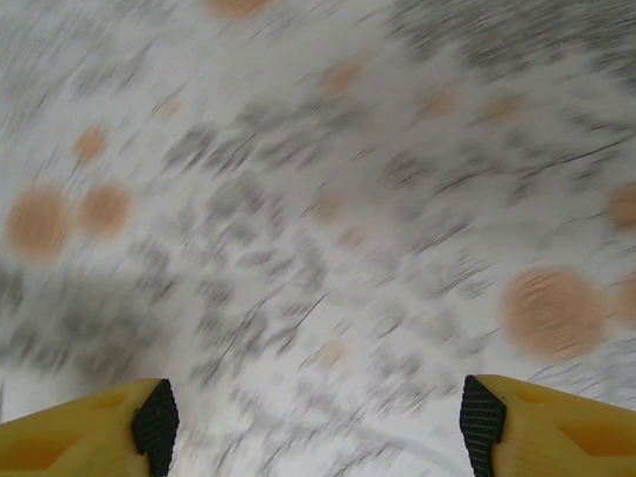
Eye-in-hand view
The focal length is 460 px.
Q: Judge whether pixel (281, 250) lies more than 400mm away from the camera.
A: no
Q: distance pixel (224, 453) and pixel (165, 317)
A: Roughly 71mm in a straight line.
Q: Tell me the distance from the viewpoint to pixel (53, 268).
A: Roughly 243mm from the viewpoint.
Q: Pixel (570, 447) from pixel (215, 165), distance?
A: 197mm
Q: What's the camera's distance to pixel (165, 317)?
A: It's about 228mm away.
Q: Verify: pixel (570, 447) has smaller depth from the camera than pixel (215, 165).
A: yes
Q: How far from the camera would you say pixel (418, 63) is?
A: Around 210mm.
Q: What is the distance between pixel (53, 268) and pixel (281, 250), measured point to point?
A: They're about 128mm apart.
